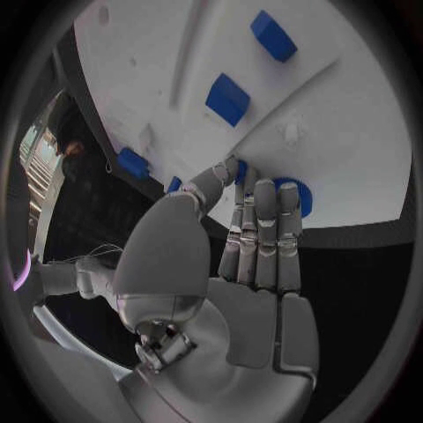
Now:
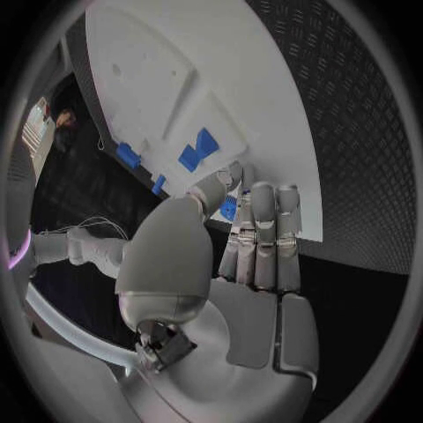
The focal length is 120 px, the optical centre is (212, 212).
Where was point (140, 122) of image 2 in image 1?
[137, 94]
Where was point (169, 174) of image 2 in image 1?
[186, 173]
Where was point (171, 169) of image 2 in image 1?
[188, 165]
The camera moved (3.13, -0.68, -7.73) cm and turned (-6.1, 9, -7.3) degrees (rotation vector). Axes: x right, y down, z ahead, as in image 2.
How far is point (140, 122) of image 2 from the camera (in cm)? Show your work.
Match in image 1: (137, 94)
Lens distortion: too large to triangulate
Depth ≈ 13.9 cm
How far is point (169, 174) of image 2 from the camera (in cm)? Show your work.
Match in image 1: (186, 173)
Lens distortion: too large to triangulate
Depth ≈ 23.7 cm
